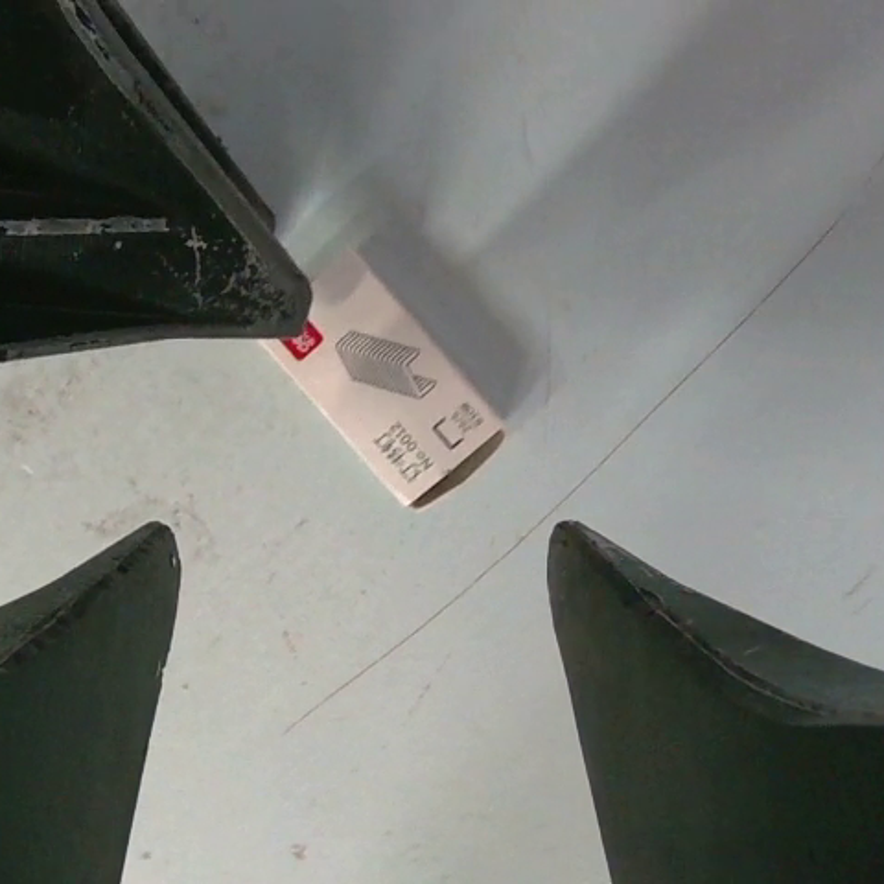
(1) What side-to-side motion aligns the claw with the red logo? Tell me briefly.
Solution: Approximately 1.2 centimetres to the left.
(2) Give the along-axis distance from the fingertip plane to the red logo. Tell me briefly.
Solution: Looks like 5.3 centimetres.
